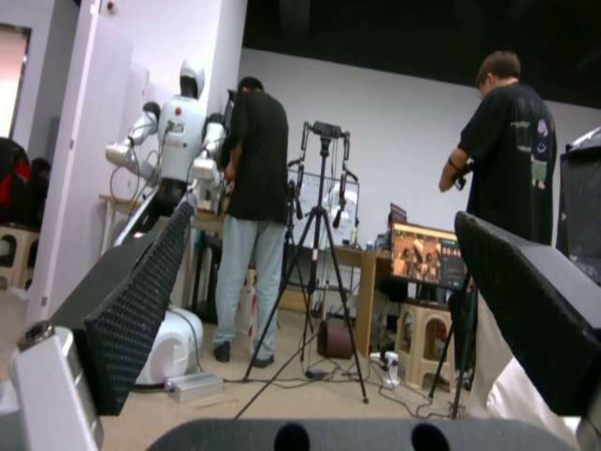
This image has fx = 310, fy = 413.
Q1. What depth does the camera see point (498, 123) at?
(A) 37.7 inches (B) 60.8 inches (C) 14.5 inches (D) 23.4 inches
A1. (B) 60.8 inches

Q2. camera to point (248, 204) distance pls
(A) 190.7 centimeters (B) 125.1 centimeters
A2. (A) 190.7 centimeters

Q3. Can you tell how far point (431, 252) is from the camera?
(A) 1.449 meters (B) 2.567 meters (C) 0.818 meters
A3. (B) 2.567 meters

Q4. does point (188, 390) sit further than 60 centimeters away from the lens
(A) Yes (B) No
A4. (A) Yes

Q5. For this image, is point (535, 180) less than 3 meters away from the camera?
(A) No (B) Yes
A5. (B) Yes

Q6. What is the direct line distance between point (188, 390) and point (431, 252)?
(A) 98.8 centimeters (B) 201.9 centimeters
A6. (B) 201.9 centimeters

